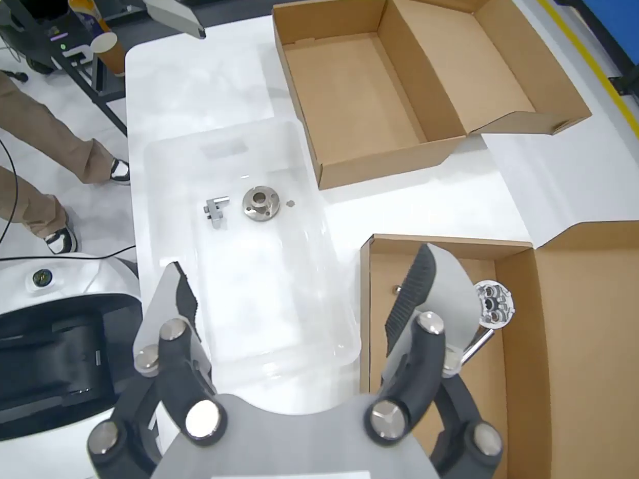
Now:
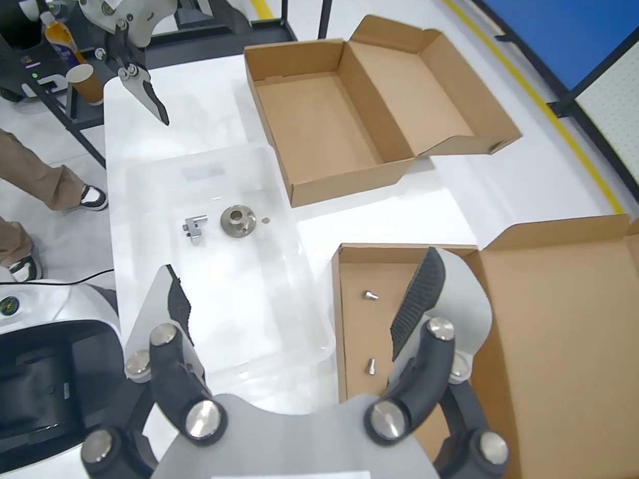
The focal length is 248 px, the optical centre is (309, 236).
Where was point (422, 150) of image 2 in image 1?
[476, 127]
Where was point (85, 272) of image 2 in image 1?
[116, 246]
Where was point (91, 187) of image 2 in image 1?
[120, 162]
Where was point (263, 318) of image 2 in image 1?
[285, 309]
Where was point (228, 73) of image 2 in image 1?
[255, 37]
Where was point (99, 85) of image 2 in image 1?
[122, 55]
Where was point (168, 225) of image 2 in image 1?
[189, 206]
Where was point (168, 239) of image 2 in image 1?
[189, 221]
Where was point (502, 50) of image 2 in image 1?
[561, 15]
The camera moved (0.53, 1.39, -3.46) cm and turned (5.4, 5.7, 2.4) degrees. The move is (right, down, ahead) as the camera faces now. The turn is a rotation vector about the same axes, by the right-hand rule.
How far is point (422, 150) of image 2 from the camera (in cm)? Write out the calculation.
Match in image 1: (476, 127)
Lens distortion: too large to triangulate
Depth ≈ 41.2 cm
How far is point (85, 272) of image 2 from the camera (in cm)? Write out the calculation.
Match in image 1: (116, 246)
Lens distortion: too large to triangulate
Depth ≈ 88.3 cm
